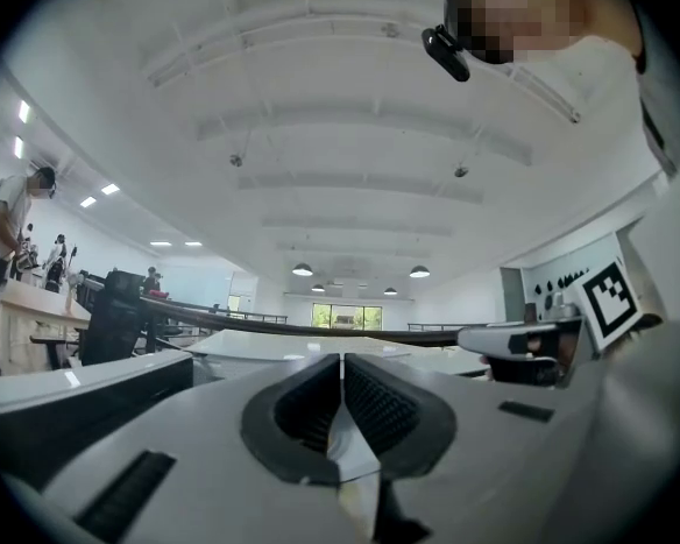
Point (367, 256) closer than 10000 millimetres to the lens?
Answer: yes
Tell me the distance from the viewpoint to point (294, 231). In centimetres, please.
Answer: 515.0 centimetres
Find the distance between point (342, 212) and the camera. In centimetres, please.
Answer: 437.1 centimetres
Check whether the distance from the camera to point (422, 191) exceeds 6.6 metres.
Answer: no
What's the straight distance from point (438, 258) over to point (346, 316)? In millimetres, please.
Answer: 4231 millimetres
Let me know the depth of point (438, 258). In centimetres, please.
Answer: 592.7 centimetres
